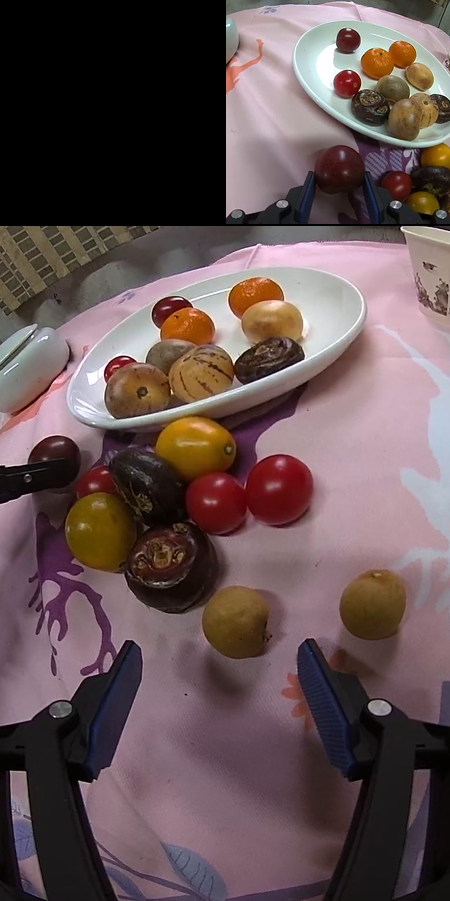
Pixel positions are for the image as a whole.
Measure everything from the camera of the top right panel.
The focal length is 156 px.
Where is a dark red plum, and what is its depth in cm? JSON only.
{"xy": [339, 168], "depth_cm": 10.7}
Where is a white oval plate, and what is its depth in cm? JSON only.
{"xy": [313, 75], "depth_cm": 18.0}
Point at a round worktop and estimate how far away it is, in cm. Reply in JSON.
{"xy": [242, 116], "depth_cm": 14.7}
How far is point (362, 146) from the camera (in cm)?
15.7
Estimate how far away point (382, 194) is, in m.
0.09
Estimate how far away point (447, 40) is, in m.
0.36
